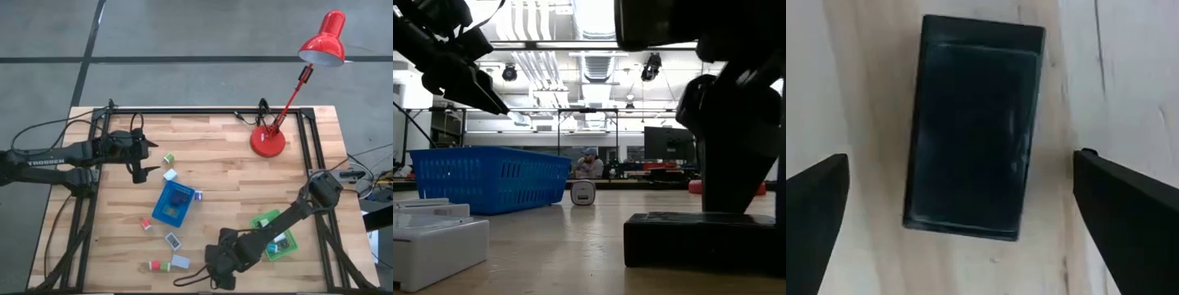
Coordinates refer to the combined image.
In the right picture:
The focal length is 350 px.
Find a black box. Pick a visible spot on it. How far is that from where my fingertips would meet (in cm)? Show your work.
Where the fingertips would meet: pixel (970, 171), depth ~ 10.9 cm
Black box: pixel (972, 125), depth ~ 9.6 cm
Ahead = object depth - fingertip depth = 9.6 - 10.9 = -1.3 cm
Right of the fingertips ~ -0.1 cm
Down from the fingertips ~ -1.5 cm
Distance = sqrt(ahead**2 + right**2 + down**2) = sqrt((-1.3)**2 + (-0.1)**2 + (-1.5)**2) = 2.0 cm
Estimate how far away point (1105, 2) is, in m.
0.106
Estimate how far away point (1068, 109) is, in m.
0.110
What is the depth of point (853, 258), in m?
0.120
